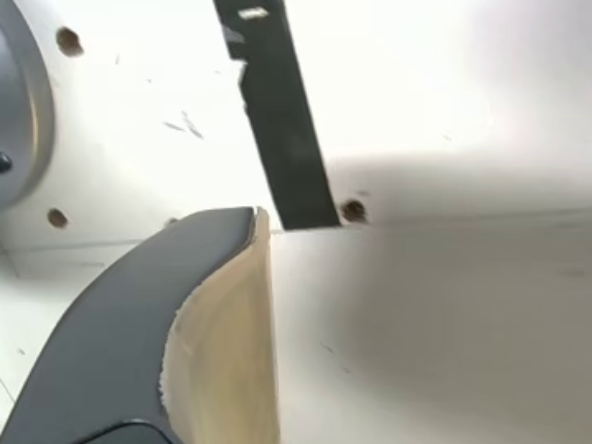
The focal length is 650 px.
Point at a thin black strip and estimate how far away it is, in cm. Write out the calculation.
Position in the image: (264, 60)
Endpoints: (235, 59), (292, 42)
Apparent size = sqrt((292 - 235)^2 + (59 - 42)^2) = 59 px
True size ≈ 1.8 cm
Depth = focal length * true size / apparent size = 650 * 1.8 / 59 = 19.8 cm
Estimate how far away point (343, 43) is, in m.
0.175
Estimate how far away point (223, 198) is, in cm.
21.6
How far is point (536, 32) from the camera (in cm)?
15.8
